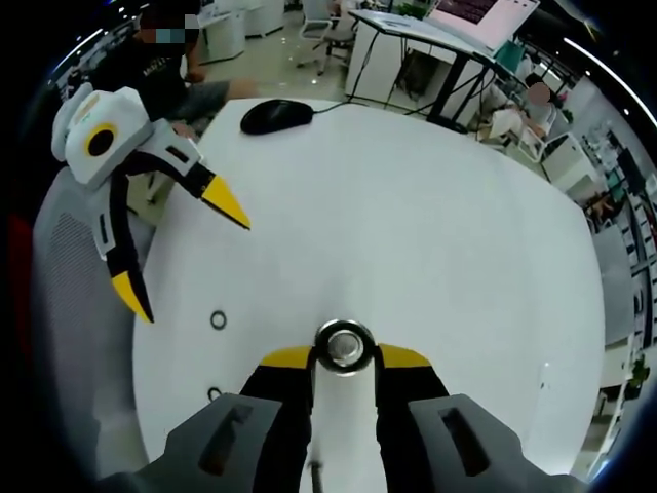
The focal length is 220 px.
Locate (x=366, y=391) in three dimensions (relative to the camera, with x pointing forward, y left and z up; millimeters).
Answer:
(177, -29, -135)

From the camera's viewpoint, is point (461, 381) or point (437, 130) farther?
point (437, 130)

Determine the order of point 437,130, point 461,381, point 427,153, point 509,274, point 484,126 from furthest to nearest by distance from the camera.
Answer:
point 484,126, point 437,130, point 427,153, point 509,274, point 461,381

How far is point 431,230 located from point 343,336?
0.182 metres

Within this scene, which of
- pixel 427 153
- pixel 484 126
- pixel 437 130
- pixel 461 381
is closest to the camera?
pixel 461 381

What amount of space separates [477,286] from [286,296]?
0.228 m

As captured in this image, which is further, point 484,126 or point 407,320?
point 484,126

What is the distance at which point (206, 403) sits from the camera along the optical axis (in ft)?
0.489

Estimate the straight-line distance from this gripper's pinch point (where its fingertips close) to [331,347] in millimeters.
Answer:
8

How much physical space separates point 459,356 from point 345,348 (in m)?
0.161

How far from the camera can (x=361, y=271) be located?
0.220m

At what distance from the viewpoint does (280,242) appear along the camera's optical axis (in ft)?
0.721

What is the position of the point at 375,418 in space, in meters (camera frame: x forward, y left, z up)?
(0.166, -0.038, -0.165)

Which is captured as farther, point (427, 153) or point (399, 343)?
point (427, 153)

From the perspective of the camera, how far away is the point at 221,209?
149mm

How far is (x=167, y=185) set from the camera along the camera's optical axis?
0.751 ft

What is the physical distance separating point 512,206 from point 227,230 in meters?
0.455

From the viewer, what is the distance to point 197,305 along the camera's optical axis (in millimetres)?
184

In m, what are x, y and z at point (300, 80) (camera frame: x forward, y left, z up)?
(1.616, 0.353, 1.655)

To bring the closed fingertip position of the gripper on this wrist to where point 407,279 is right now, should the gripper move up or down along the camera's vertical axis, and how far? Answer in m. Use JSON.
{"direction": "up", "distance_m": 0.031}

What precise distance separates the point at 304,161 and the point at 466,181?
0.255 metres

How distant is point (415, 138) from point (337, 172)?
0.168 m

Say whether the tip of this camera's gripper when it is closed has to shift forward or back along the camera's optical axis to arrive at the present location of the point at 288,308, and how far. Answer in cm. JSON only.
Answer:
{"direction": "forward", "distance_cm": 7.2}

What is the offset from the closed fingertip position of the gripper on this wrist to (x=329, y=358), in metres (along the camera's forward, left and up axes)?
(0.000, 0.009, -0.006)

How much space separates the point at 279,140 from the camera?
0.274 m

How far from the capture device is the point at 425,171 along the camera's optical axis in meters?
0.287

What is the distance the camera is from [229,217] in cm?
15.4
